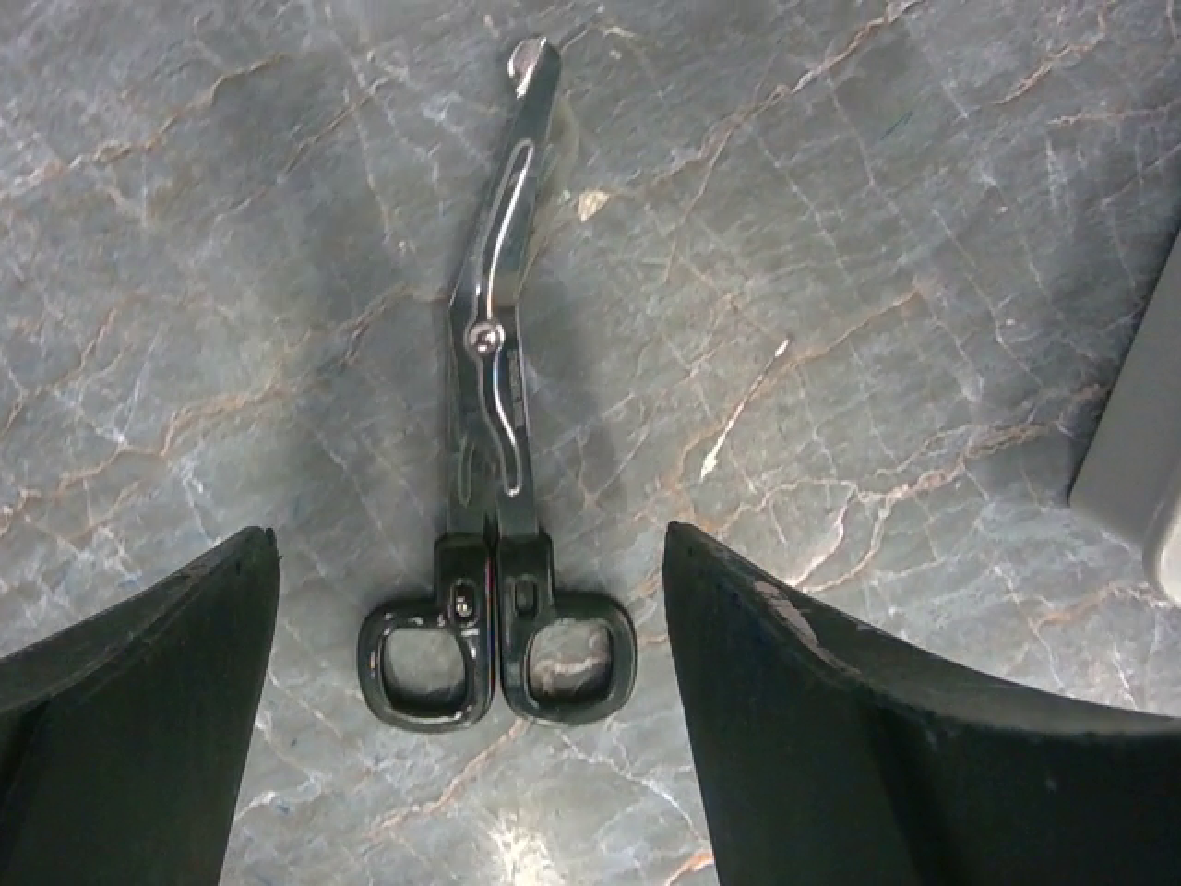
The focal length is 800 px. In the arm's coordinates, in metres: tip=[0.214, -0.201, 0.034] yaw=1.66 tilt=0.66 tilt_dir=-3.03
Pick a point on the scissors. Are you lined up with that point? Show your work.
Scissors: pixel (495, 604)
Where the gripper would land if lowered vertically: (470, 507)
Offset right in the image: about 0.005 m
Offset up in the image: about -0.023 m
Image right, in the arm's axes = (cos(yaw), sin(yaw)) = (cos(1.66), sin(1.66)) = (-0.089, 0.996)
Image up, in the arm's axes = (-sin(yaw), cos(yaw)) = (-0.996, -0.089)
Move = offset right * image right + offset up * image up = 0.005 * (-0.089, 0.996) + (-0.023) * (-0.996, -0.089) = (0.022, 0.007) m
New position = tip + move = (0.214, -0.201) + (0.022, 0.007) = (0.236, -0.194) m
Length of the move = sqrt(0.022^2 + 0.007^2) = 0.023 m
Lined up (within 0.02 m)? 0.023 >= 0.02, so no
